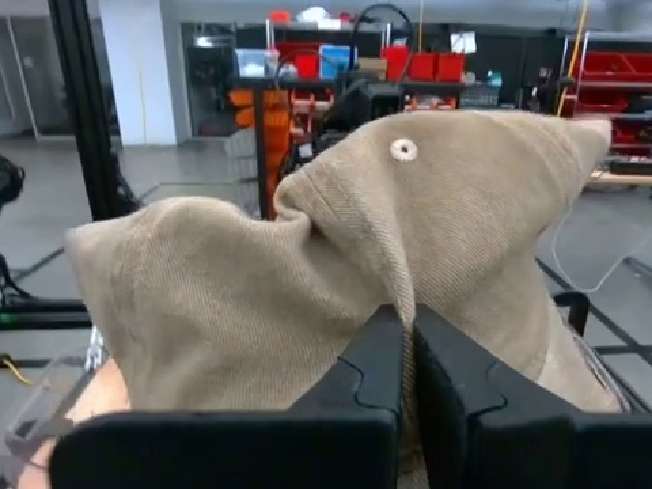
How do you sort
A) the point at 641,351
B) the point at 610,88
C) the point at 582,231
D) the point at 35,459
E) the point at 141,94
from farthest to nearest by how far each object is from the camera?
the point at 141,94 → the point at 610,88 → the point at 582,231 → the point at 641,351 → the point at 35,459

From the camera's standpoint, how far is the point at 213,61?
5.274m

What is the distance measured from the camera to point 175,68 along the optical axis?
527.7 cm

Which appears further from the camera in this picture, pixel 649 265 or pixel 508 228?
pixel 649 265

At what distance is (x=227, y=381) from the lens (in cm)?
10.8

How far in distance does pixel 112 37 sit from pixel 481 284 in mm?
5996

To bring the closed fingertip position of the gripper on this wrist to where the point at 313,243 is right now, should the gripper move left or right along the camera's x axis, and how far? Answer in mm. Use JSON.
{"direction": "left", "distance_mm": 22}

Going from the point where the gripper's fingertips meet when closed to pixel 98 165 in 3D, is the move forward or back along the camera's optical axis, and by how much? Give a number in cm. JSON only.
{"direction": "forward", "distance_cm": 54.9}

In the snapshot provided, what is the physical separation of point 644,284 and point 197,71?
197.36 inches

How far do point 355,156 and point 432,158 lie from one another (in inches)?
0.83

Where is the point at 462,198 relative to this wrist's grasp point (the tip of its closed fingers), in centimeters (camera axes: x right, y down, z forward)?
(1.7, -3.1, 0.3)

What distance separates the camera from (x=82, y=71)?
606mm

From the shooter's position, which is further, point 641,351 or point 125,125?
point 125,125

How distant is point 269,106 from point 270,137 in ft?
0.580

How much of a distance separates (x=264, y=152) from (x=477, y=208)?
2.627 metres

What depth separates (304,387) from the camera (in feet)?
0.343

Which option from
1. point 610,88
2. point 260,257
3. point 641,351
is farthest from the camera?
point 610,88

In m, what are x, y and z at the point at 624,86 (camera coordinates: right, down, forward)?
(3.017, -1.603, 4.180)

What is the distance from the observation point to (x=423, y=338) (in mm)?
83

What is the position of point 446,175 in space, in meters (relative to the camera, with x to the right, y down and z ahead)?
(0.032, -0.018, 0.114)

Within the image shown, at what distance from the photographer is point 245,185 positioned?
2.881 m

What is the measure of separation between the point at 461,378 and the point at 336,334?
0.139 feet

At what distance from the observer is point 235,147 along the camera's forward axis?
2785 mm

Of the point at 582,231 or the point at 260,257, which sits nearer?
the point at 260,257

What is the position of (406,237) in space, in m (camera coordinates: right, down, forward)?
(0.020, -0.002, 0.107)

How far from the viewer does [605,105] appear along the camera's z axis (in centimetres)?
430.6

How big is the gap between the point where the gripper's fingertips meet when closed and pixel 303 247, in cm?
3.0
